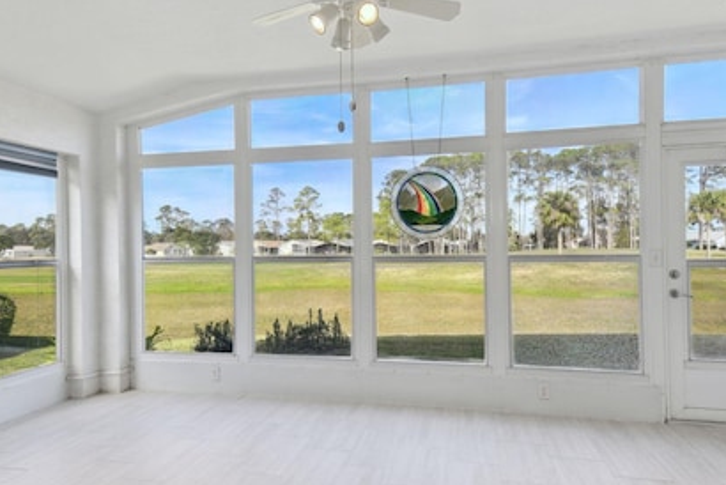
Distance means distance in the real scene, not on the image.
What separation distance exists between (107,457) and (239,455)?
884 mm

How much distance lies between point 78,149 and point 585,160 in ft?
14.8

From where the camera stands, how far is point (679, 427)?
3736 mm

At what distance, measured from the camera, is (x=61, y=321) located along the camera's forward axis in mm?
4556

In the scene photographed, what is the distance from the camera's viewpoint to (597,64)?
4.00 m

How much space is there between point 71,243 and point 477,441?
402 cm

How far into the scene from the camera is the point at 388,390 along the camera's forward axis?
4292 millimetres

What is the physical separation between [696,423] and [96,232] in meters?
5.45

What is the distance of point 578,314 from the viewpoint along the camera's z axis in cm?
403

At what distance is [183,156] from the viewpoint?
476cm

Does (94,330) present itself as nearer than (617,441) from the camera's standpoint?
No

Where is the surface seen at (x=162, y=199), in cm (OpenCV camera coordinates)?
(-200, -43, 484)

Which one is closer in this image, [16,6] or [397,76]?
[16,6]

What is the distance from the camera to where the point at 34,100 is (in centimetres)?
413

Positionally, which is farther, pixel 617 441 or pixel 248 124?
pixel 248 124

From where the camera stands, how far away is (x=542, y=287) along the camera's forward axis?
4080mm

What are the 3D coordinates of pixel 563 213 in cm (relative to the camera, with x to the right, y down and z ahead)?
(163, -23, 405)

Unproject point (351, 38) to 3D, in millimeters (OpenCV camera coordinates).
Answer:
(-61, -1029, 2494)

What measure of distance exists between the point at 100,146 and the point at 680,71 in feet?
16.9

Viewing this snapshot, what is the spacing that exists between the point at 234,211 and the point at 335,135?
3.97 feet

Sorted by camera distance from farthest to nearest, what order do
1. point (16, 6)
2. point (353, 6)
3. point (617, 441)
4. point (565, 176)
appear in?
1. point (565, 176)
2. point (617, 441)
3. point (16, 6)
4. point (353, 6)

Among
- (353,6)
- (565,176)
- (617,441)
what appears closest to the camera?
(353,6)

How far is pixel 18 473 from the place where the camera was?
9.79 feet
